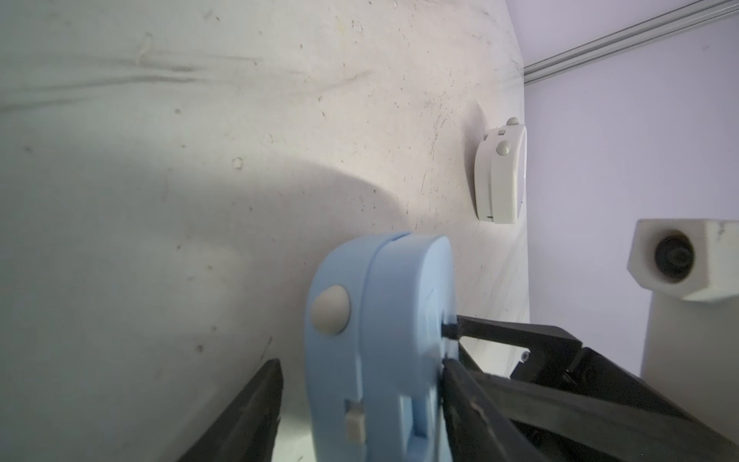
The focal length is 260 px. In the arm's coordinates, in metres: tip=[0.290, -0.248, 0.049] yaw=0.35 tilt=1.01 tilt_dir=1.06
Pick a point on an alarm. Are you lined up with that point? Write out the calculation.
Alarm: pixel (380, 319)
Going straight down, the gripper lands at: (363, 374)
Error right in the picture ≈ -0.015 m (measured in the arm's xy plane; from this camera angle, the point appears right of the landing spot)
Error up in the picture ≈ 0.023 m
Picture right, in the arm's axes = (cos(yaw), sin(yaw)) = (cos(0.35), sin(0.35)) = (0.939, 0.343)
Picture up, in the arm's axes = (-sin(yaw), cos(yaw)) = (-0.343, 0.939)
Move = error right * picture right + error up * picture up = -0.015 * (0.939, 0.343) + 0.023 * (-0.343, 0.939) = (-0.022, 0.016) m
Goal = tip + move = (0.290, -0.248) + (-0.022, 0.016) = (0.268, -0.232) m
Distance to move = sqrt((-0.022)^2 + 0.016^2) = 0.027 m
Lined up (within 0.02 m)? 0.027 >= 0.02, so no
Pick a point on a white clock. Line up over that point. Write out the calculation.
White clock: pixel (500, 176)
Going straight down, the gripper lands at: (363, 374)
Error right in the picture ≈ 0.200 m
Error up in the picture ≈ 0.116 m
Picture right, in the arm's axes = (cos(yaw), sin(yaw)) = (cos(0.35), sin(0.35)) = (0.939, 0.343)
Picture up, in the arm's axes = (-sin(yaw), cos(yaw)) = (-0.343, 0.939)
Move = error right * picture right + error up * picture up = 0.200 * (0.939, 0.343) + 0.116 * (-0.343, 0.939) = (0.148, 0.178) m
Goal = tip + move = (0.290, -0.248) + (0.148, 0.178) = (0.438, -0.070) m
Distance to move = sqrt(0.148^2 + 0.178^2) = 0.231 m
Already lined up (within 0.02 m)? 0.231 >= 0.02, so no
